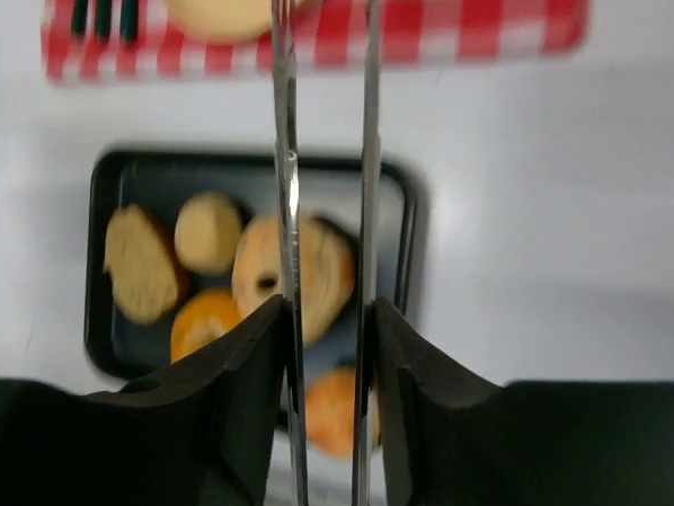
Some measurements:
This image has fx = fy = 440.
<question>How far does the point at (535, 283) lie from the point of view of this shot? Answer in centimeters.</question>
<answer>31.5 centimeters</answer>
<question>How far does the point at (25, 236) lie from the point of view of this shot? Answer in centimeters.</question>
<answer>53.9 centimeters</answer>
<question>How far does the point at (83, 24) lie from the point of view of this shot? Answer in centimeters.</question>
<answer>47.7 centimeters</answer>
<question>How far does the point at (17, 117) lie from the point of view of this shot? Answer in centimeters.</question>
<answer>53.9 centimeters</answer>
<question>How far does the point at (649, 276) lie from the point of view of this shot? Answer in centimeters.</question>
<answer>28.6 centimeters</answer>
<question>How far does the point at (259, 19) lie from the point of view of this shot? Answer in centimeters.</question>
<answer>37.8 centimeters</answer>
